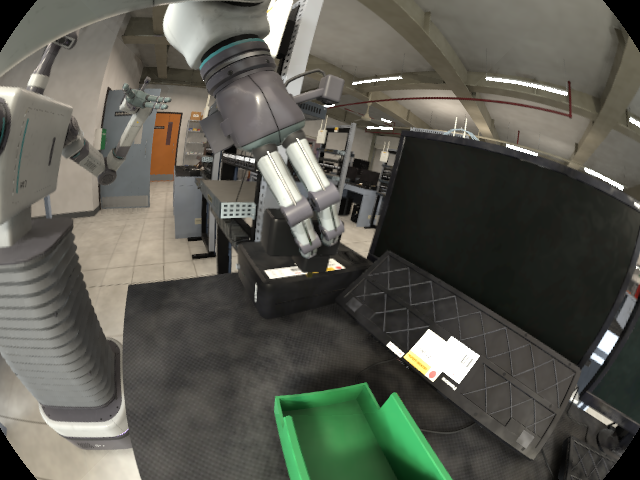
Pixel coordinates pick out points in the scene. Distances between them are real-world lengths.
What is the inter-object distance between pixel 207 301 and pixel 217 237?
2.524 feet

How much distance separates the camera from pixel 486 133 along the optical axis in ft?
13.67

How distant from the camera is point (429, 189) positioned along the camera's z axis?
1.243 feet

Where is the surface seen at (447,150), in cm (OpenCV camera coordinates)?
(23.4, -16.4, 34.1)

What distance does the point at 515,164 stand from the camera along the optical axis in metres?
0.24

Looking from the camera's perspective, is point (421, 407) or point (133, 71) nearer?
point (421, 407)

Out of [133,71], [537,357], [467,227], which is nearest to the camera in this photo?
[537,357]

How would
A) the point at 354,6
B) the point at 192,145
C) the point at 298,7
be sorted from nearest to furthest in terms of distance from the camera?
the point at 298,7
the point at 354,6
the point at 192,145

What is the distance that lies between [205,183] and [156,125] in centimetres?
643.3

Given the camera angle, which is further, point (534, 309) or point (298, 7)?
point (298, 7)

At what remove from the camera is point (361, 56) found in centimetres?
334.6

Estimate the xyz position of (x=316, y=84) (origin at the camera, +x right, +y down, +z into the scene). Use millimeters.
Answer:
(-104, -4639, 5560)

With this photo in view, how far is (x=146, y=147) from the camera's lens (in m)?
2.66

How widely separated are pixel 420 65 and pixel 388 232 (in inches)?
179.25

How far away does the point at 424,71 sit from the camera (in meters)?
3.21

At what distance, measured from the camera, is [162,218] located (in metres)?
2.74

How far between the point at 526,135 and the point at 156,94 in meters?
8.39

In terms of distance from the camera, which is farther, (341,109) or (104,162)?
(341,109)

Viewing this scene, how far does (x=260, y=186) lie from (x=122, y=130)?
3.84 metres

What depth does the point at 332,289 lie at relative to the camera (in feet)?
1.30

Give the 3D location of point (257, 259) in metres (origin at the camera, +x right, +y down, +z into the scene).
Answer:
(-0.109, 0.034, 0.377)

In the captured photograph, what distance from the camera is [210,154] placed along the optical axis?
2079 millimetres

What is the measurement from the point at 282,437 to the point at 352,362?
0.16 meters
